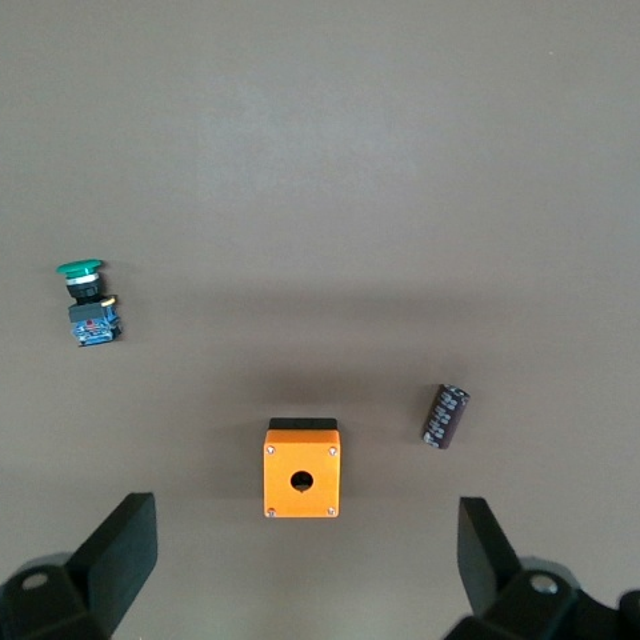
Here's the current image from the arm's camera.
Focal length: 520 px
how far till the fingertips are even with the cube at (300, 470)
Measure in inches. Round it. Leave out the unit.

13

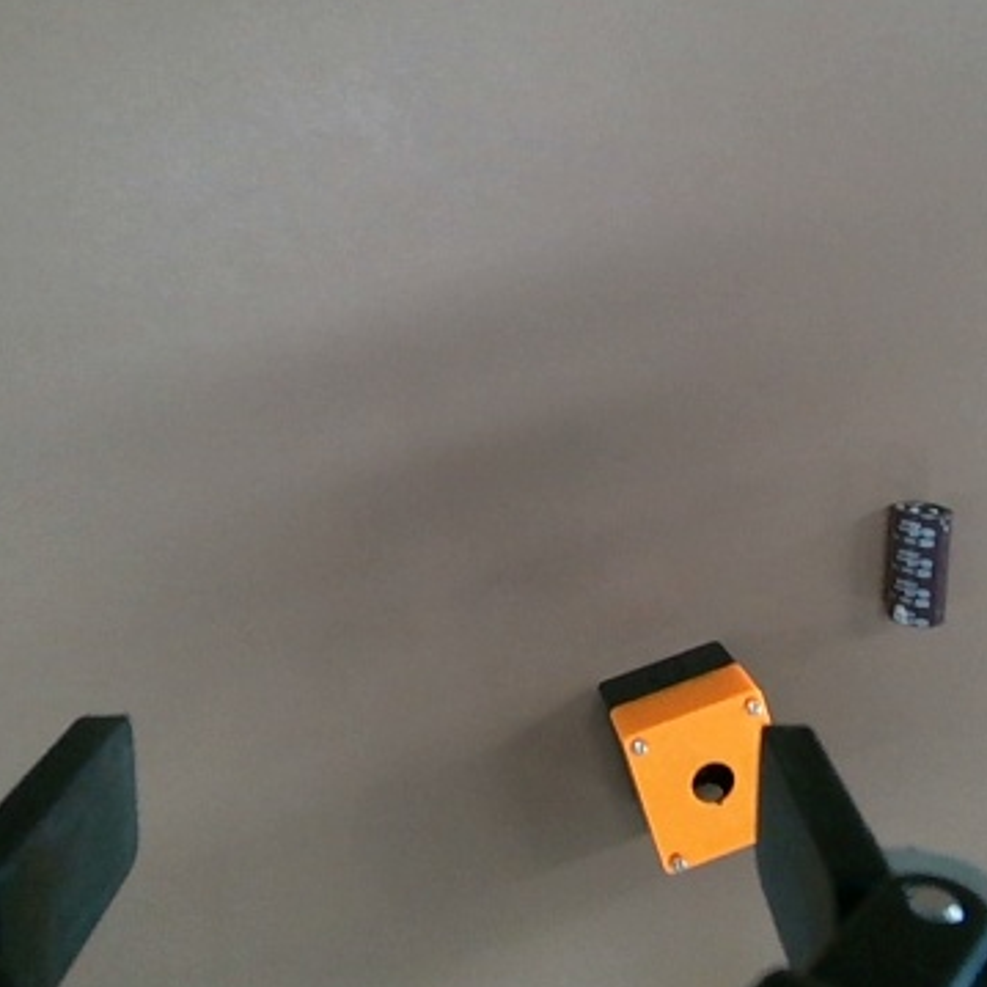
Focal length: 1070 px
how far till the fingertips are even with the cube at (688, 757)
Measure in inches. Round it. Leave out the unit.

13

